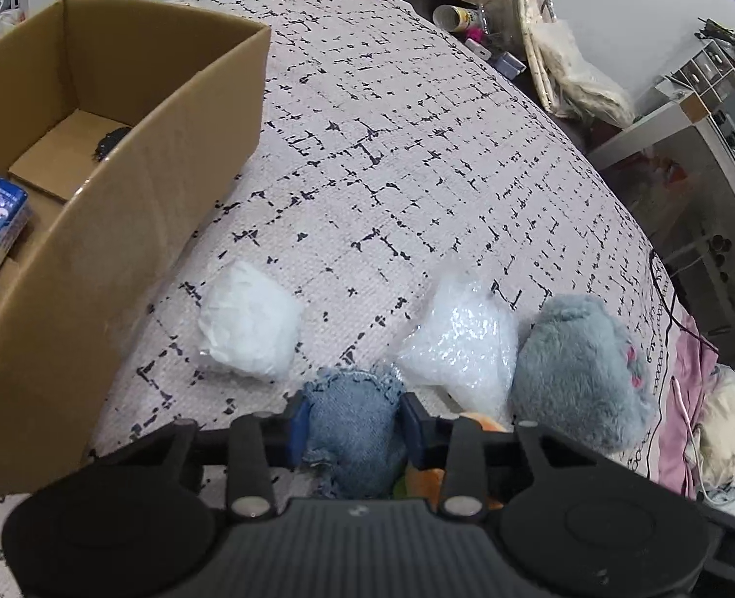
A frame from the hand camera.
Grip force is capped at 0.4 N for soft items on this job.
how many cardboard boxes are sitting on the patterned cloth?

There is one cardboard box on the cloth.

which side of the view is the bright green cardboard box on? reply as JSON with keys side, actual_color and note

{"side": "left", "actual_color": "brown", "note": "The cardboard box is brown, not bright green."}

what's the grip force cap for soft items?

The grip force cap for soft items is 0.4 N.

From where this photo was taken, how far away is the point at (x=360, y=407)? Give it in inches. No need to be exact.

5 inches

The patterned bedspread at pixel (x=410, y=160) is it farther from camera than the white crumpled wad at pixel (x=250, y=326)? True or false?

true

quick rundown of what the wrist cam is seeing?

The gripper is over a pale cloth with a dark broken-line pattern, with an open cardboard box on the left. Ahead of it are white and clear plastic bundles, a piece of frayed denim, something orange and a fluffy grey plush. There's household clutter in the background beyond the cloth.

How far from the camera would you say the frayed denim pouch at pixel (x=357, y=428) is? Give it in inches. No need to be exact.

5 inches

